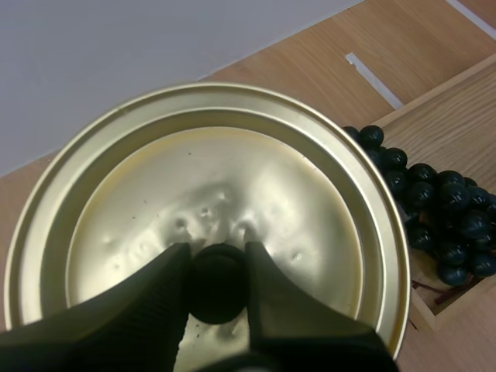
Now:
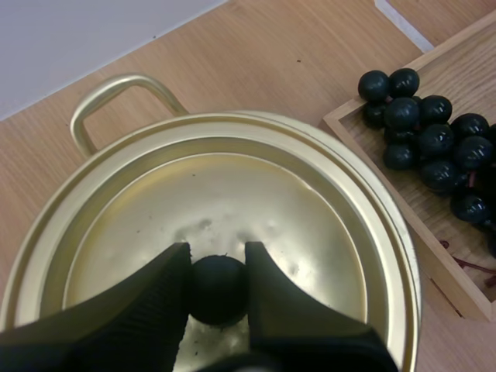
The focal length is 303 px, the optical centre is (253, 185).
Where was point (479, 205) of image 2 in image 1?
[426, 236]
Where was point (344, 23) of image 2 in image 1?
[330, 82]
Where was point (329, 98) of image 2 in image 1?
hidden
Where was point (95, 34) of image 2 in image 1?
[128, 85]
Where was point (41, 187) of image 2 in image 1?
hidden
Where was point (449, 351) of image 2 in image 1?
[404, 357]
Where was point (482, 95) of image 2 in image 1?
[439, 146]
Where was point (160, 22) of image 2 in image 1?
[180, 77]
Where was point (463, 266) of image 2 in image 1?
[416, 287]
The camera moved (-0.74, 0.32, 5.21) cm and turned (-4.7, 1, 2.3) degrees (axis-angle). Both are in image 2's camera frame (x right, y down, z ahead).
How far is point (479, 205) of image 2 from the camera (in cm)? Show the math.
In image 1: (426, 236)
Lens distortion: small
Corrected for the turn = (426, 236) rotated by (4.7, -1, -2.3) degrees = (419, 204)
Shift in x = 419 - 479 = -60 px
Pixels from centre = 419 - 253 = 166 px
Depth = (focal length × move right - pixels from centre × move ahead) / shift = (303 × (-0.74) - 166 × 5.21) / (-60) = (-224.22 - 864.86) / (-60) = -1089.08 / (-60) = 18.2 cm
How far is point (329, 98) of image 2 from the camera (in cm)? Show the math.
In image 1: hidden, so can't triangulate
Estimated depth ≈ 24.3 cm
